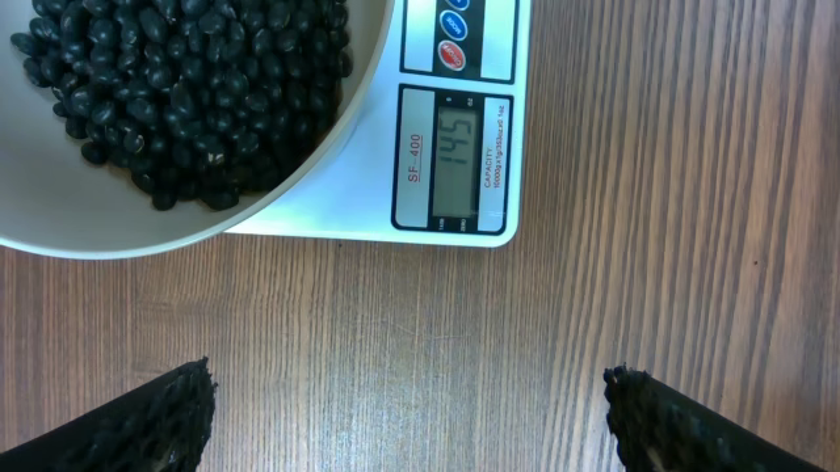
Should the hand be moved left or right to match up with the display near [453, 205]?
right

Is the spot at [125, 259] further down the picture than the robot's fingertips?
no

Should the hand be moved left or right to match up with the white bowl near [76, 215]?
left

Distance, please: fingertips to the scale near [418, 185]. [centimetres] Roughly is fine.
12

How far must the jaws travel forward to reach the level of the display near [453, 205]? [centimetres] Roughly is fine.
12

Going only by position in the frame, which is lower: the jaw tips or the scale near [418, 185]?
the jaw tips

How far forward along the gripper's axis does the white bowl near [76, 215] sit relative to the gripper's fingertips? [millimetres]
62

